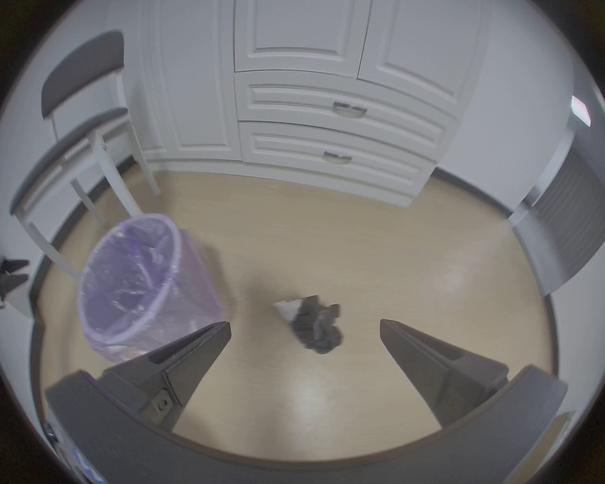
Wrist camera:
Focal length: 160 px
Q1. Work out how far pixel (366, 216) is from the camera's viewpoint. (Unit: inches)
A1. about 25.1 in

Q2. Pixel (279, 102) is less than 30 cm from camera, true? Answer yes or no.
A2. no

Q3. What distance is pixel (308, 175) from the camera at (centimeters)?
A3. about 68.2 cm

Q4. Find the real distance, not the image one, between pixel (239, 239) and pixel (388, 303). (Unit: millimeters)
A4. about 498 mm

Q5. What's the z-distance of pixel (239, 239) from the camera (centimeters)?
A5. about 51.1 cm

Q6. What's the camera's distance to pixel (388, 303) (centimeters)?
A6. about 42.8 cm

